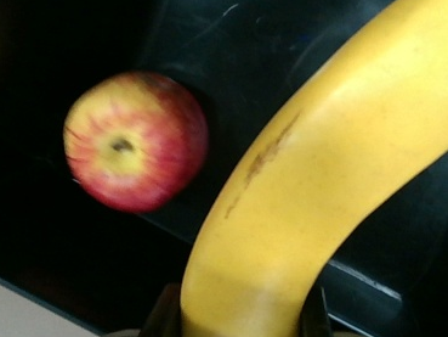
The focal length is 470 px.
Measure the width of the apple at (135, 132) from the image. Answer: 7.4 centimetres
